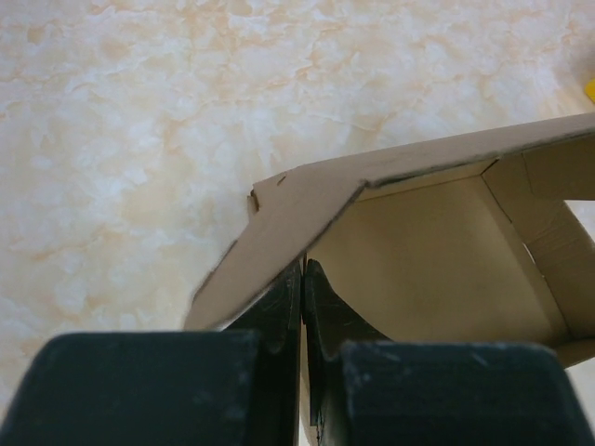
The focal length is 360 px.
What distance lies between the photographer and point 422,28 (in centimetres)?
42.5

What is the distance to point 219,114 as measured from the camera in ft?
1.18

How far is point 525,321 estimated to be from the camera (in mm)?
339

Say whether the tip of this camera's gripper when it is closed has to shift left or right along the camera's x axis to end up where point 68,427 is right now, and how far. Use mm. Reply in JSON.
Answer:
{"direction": "left", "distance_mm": 20}

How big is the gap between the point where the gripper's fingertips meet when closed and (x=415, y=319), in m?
0.22

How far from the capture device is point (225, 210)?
1.101 feet

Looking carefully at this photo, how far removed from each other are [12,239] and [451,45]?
0.49 metres

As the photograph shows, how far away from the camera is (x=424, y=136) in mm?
388

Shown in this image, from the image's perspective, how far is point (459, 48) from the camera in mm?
426

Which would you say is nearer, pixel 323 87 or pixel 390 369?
pixel 390 369

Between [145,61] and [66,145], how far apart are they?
0.11 metres

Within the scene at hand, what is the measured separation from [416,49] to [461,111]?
0.09 metres

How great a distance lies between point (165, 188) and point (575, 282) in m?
0.38

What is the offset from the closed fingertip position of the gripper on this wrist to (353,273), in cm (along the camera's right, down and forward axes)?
(4.6, 2.6, 18.1)

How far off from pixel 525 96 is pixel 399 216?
0.23 m

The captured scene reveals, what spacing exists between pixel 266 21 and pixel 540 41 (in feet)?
1.12

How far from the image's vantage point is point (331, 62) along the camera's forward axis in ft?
1.29

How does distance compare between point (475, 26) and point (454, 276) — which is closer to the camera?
point (454, 276)

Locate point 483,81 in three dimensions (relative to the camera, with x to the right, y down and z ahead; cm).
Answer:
(21.2, -16.6, 42.0)

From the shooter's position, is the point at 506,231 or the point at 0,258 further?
the point at 506,231

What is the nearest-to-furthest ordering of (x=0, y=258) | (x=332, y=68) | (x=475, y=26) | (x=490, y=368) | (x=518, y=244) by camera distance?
(x=490, y=368)
(x=0, y=258)
(x=518, y=244)
(x=332, y=68)
(x=475, y=26)

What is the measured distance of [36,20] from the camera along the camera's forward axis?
0.35 metres

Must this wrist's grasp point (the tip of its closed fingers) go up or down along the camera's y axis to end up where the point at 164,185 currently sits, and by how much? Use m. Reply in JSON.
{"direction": "up", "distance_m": 0.054}

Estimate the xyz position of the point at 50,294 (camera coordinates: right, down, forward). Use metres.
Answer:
(-0.207, 0.058, 0.296)

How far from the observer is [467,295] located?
34.0cm

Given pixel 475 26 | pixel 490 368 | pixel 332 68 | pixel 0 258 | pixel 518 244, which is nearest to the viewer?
pixel 490 368

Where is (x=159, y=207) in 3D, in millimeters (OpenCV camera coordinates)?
(-129, -14, 327)
